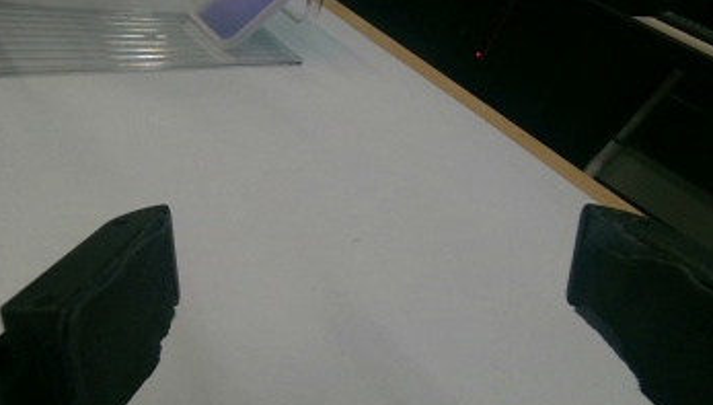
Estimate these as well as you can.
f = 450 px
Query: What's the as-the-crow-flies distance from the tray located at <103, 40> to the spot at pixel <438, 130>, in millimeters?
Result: 275 millimeters.
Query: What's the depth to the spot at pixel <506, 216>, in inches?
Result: 13.0 inches.
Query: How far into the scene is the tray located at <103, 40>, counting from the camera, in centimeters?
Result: 31.0 centimeters.
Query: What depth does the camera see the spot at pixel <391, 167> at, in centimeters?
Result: 32.2 centimeters.
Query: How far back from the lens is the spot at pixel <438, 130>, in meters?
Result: 0.397 meters.
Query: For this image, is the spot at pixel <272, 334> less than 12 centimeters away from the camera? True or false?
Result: False.
